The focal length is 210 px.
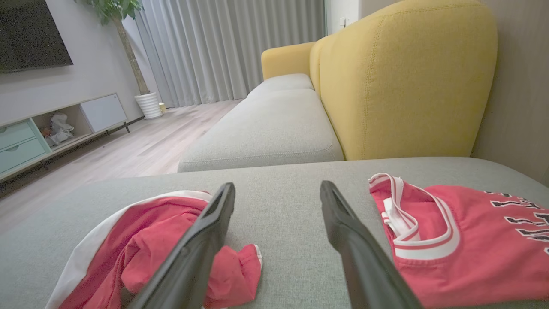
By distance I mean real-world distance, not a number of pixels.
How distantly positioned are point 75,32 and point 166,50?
1.355m

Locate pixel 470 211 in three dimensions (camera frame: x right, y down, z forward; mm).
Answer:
(233, 47, 244)

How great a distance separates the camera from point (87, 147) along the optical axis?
2.386 metres

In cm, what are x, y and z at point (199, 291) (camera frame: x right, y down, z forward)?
(-2.4, 3.8, 6.7)

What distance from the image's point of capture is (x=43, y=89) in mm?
2046

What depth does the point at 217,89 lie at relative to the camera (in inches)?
149.96

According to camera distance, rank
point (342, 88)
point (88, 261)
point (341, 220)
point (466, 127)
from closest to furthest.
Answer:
point (341, 220) → point (88, 261) → point (466, 127) → point (342, 88)

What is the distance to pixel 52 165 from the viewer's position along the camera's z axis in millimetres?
2011

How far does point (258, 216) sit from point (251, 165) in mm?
355

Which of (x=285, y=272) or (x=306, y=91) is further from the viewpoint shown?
(x=306, y=91)

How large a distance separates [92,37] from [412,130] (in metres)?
3.748

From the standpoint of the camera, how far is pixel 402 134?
0.525 meters

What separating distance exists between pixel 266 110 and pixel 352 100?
0.526 m

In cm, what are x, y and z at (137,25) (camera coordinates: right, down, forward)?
(-226.7, -241.7, 336.3)

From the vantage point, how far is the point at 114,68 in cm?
290.2

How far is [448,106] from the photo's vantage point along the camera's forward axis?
0.480 m

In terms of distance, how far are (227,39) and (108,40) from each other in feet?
5.464

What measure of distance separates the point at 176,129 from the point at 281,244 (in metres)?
2.614

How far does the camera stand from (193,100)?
3.947m

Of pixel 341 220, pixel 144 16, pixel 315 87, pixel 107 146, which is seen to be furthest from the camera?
pixel 144 16

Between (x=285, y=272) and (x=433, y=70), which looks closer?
(x=285, y=272)

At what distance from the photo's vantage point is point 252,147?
691 mm

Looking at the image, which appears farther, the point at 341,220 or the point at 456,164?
the point at 456,164
